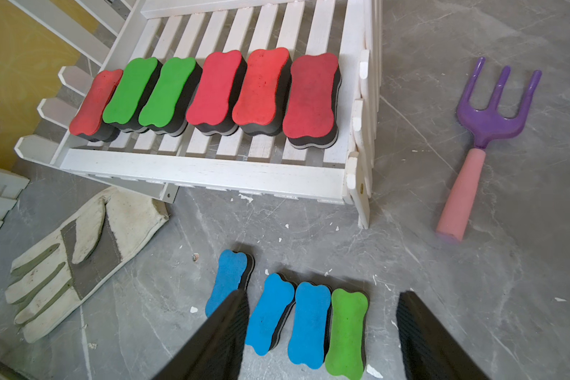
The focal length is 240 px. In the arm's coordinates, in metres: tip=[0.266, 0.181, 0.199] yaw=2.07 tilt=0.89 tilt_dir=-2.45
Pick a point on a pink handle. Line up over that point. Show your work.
Pink handle: pixel (451, 229)
Where the gripper would land: (359, 286)
Error right in the image ≈ 0.098 m
Error up in the image ≈ 0.052 m
Image right, in the arm's axes = (cos(yaw), sin(yaw)) = (cos(2.07), sin(2.07)) = (-0.479, 0.878)
Image up, in the arm's axes = (-sin(yaw), cos(yaw)) = (-0.878, -0.479)
Move = error right × image right + error up × image up = 0.098 × (-0.479, 0.878) + 0.052 × (-0.878, -0.479) = (-0.093, 0.061) m
New position = tip + move = (0.266, 0.181) + (-0.093, 0.061) = (0.173, 0.242) m
Length of the move = √((-0.093)² + 0.061²) = 0.111 m
Lined up already (within 0.02 m)? 0.111 ≥ 0.02, so no
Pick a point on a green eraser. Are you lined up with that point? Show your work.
Green eraser: pixel (343, 359)
Where the gripper would land: (359, 286)
Error right in the image ≈ -0.016 m
Error up in the image ≈ -0.059 m
Image right, in the arm's axes = (cos(yaw), sin(yaw)) = (cos(2.07), sin(2.07)) = (-0.479, 0.878)
Image up, in the arm's axes = (-sin(yaw), cos(yaw)) = (-0.878, -0.479)
Move = error right × image right + error up × image up = -0.016 × (-0.479, 0.878) + (-0.059) × (-0.878, -0.479) = (0.059, 0.014) m
New position = tip + move = (0.266, 0.181) + (0.059, 0.014) = (0.325, 0.195) m
Length of the move = √(0.059² + 0.014²) = 0.061 m
Lined up (within 0.02 m)? 0.061 ≥ 0.02, so no
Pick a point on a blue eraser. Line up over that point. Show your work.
Blue eraser: pixel (314, 297)
Where the gripper would land: (359, 286)
Error right in the image ≈ -0.046 m
Error up in the image ≈ -0.011 m
Image right, in the arm's axes = (cos(yaw), sin(yaw)) = (cos(2.07), sin(2.07)) = (-0.479, 0.878)
Image up, in the arm's axes = (-sin(yaw), cos(yaw)) = (-0.878, -0.479)
Move = error right × image right + error up × image up = -0.046 × (-0.479, 0.878) + (-0.011) × (-0.878, -0.479) = (0.032, -0.035) m
New position = tip + move = (0.266, 0.181) + (0.032, -0.035) = (0.298, 0.146) m
Length of the move = √(0.032² + (-0.035)²) = 0.047 m
Lined up already (within 0.02 m)? 0.047 ≥ 0.02, so no
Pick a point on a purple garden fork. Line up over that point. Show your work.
Purple garden fork: pixel (489, 126)
Where the gripper would land: (359, 286)
Error right in the image ≈ 0.163 m
Error up in the image ≈ 0.163 m
Image right, in the arm's axes = (cos(yaw), sin(yaw)) = (cos(2.07), sin(2.07)) = (-0.479, 0.878)
Image up, in the arm's axes = (-sin(yaw), cos(yaw)) = (-0.878, -0.479)
Move = error right × image right + error up × image up = 0.163 × (-0.479, 0.878) + 0.163 × (-0.878, -0.479) = (-0.221, 0.065) m
New position = tip + move = (0.266, 0.181) + (-0.221, 0.065) = (0.045, 0.246) m
Length of the move = √((-0.221)² + 0.065²) = 0.230 m
Lined up already (within 0.02 m)? 0.230 ≥ 0.02, so no
